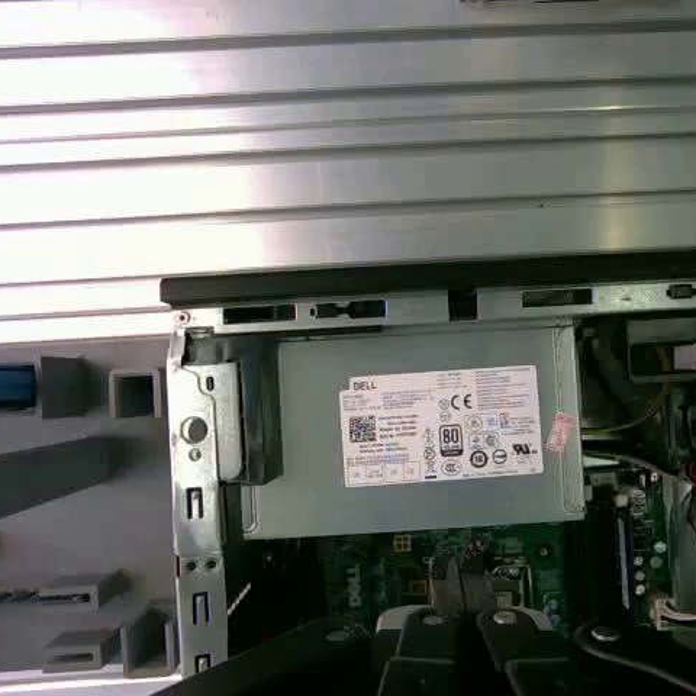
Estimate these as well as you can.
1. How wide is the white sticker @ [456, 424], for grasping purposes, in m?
0.043
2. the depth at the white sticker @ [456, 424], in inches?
8.8
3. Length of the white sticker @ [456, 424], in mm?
76
